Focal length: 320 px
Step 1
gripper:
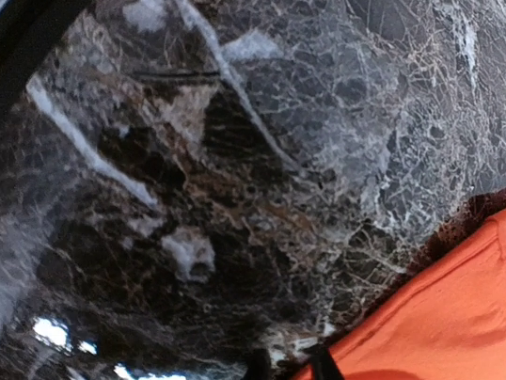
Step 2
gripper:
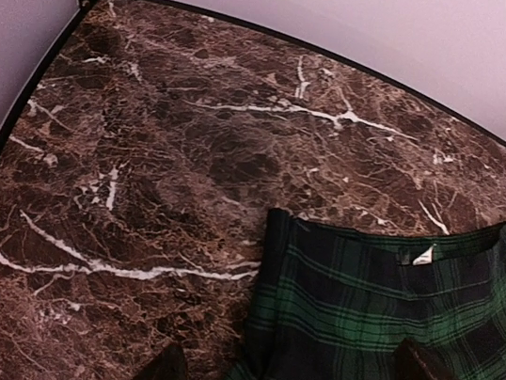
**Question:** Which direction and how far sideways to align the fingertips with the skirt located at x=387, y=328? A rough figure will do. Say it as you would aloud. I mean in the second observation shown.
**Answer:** Four inches to the right

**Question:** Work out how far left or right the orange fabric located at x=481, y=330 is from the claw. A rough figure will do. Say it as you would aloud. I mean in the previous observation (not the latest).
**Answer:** Four inches to the right

